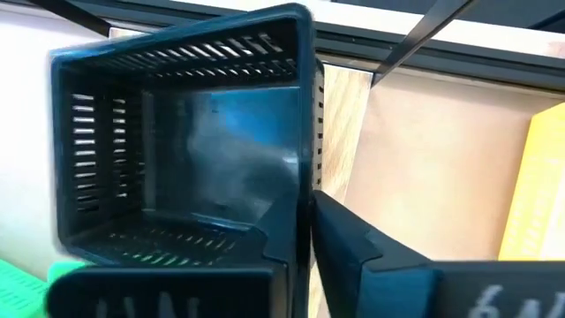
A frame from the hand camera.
Prompt: i need the depth for pixel 442,79
Spell it out.
Response: Two hundred thirty-four millimetres.

Prompt: Need the farther of pixel 48,218 and pixel 488,70 from the camera.
Response: Pixel 48,218.

Prompt: Does pixel 116,149 or pixel 538,19 sit farther from the camera?
Response: Pixel 538,19.

Prompt: Is it pixel 120,25 or pixel 220,108 that's farther from the camera?
Response: Pixel 120,25.

